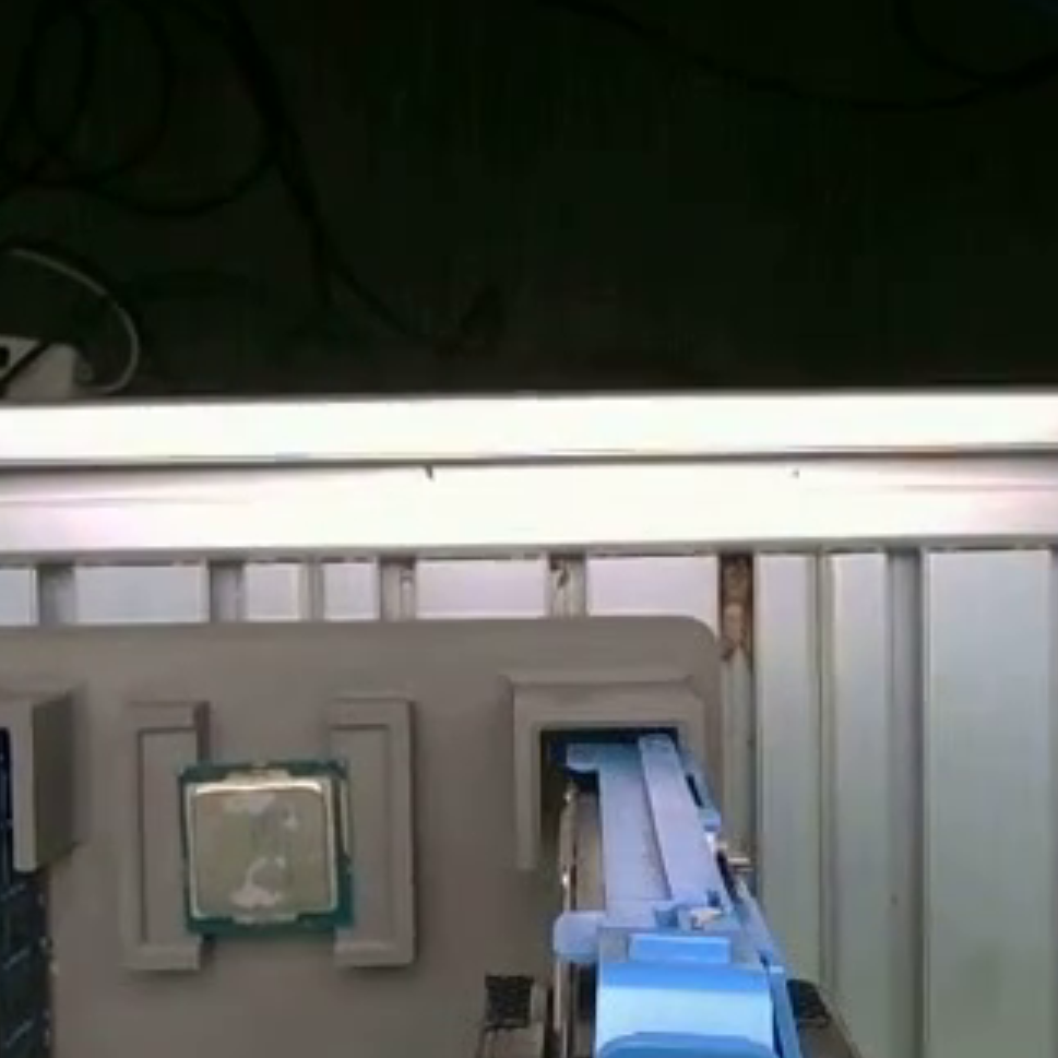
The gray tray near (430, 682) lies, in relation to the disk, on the left side of it in the image.
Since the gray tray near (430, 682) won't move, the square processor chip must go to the right in the image to meet it.
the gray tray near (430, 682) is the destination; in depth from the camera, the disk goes farther
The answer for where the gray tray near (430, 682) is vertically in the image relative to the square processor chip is up.
